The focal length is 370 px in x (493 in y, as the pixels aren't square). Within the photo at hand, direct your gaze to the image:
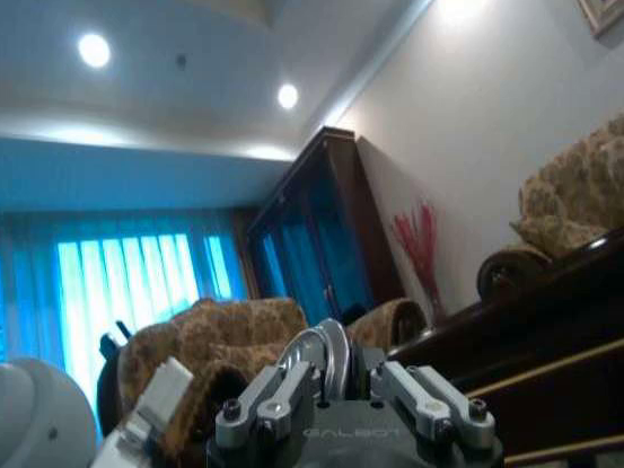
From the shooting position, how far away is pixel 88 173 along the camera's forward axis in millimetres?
3062

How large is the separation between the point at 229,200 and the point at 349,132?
1558mm

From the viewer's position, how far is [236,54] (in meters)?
2.944

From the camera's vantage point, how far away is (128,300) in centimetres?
346.2

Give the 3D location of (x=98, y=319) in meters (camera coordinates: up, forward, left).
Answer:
(-0.565, 3.260, 1.872)

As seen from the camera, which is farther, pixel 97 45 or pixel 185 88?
pixel 185 88

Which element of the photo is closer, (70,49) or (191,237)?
(70,49)

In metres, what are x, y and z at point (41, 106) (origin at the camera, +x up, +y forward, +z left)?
(0.683, 2.672, 1.935)

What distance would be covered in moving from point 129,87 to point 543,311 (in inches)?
119.25

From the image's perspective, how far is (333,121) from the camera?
12.292 ft

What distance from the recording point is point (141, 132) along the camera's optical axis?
10.005 feet

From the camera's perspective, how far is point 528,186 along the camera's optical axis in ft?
7.051

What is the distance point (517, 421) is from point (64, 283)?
360.2cm

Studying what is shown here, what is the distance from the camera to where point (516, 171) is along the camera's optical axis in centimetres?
245.1

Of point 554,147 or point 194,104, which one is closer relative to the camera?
point 554,147

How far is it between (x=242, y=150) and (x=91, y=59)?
1.365 meters

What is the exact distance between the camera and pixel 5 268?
9.845 ft

